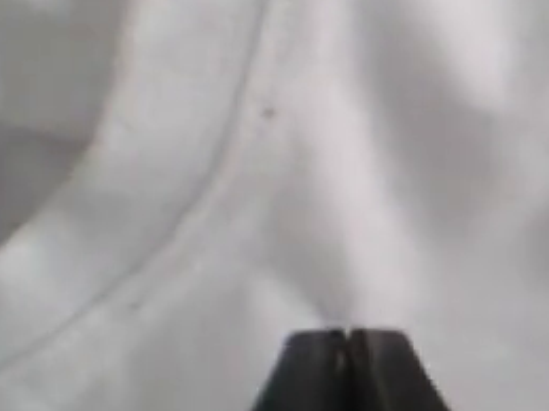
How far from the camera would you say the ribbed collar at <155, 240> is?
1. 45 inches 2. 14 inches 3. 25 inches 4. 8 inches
4. 8 inches
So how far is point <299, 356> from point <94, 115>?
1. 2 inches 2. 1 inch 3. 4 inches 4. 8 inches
3. 4 inches
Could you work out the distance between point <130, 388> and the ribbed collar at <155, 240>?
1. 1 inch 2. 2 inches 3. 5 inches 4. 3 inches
1. 1 inch
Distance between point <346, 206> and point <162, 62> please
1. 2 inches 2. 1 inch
1. 2 inches
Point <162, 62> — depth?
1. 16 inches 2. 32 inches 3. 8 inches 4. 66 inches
3. 8 inches
